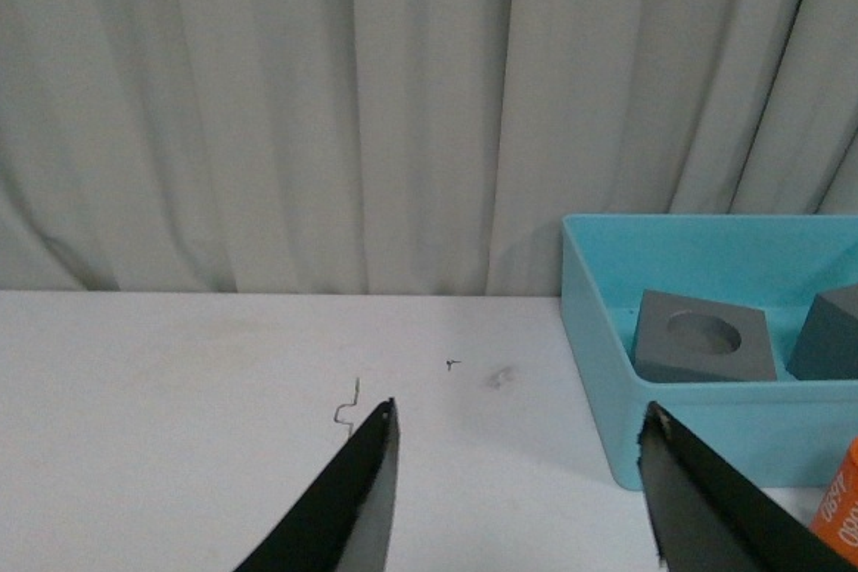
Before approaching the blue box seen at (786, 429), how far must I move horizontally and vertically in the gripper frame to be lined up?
200 mm right, then 193 mm down.
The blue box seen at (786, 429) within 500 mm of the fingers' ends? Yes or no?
Yes.
